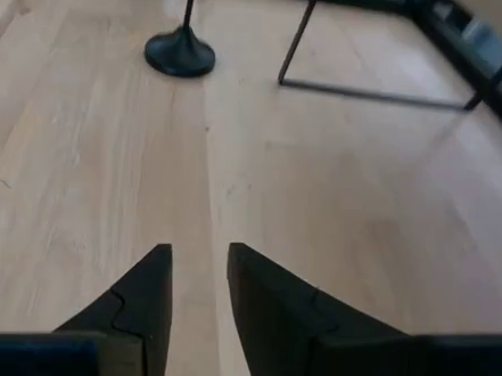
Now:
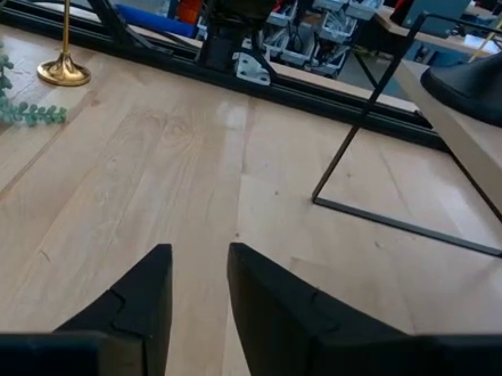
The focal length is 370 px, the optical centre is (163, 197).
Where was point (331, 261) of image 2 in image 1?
[306, 140]
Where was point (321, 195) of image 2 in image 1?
[287, 75]
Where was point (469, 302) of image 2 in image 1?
[439, 157]
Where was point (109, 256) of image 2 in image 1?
[75, 172]
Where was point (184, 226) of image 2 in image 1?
[150, 128]
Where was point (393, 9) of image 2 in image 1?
out of view
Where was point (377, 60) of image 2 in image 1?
out of view
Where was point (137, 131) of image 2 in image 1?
[79, 36]
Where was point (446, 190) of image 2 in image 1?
[408, 55]
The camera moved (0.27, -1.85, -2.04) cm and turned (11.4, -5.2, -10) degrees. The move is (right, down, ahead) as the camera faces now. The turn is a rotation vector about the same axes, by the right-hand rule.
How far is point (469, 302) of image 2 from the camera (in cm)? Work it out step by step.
In image 1: (439, 157)
Lens distortion: small
Corrected for the turn = (439, 157) rotated by (-11.4, 5.2, 10) degrees = (495, 286)
Shift in x = 495 − 469 = 26 px
Pixels from centre = 495 − 163 = 332 px
Depth = (focal length × move right − pixels from centre × move ahead) / shift = (370 × 0.27 − 332 × (-2.04)) / 26 = (99.9 − (-677.28)) / 26 = 777.18 / 26 = 29.9 cm
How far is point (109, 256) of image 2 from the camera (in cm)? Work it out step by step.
In image 1: (75, 172)
Lens distortion: small
Corrected for the turn = (75, 172) rotated by (-11.4, 5.2, 10) degrees = (109, 234)
Shift in y = 234 − 256 = -22 px
Pixels from centre = 234 − 197 = 37 px
Depth = (focal length × move down − pixels from centre × move ahead) / shift = (370 × (-1.85) − 37 × (-2.04)) / (-22) = (-684.5 − (-75.48)) / (-22) = -609.02 / (-22) = 27.7 cm
